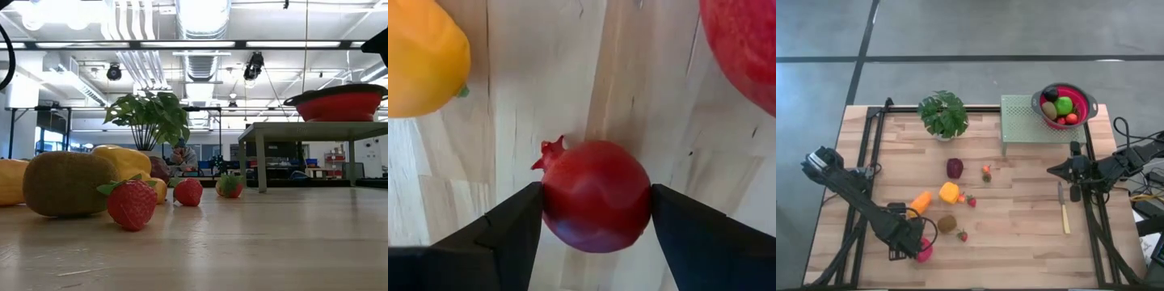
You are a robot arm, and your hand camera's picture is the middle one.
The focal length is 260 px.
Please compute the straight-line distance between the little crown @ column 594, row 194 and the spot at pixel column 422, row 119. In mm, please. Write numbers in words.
eighty-nine millimetres
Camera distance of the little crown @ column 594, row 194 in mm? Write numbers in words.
ninety-five millimetres
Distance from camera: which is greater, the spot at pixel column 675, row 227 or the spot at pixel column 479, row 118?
the spot at pixel column 479, row 118
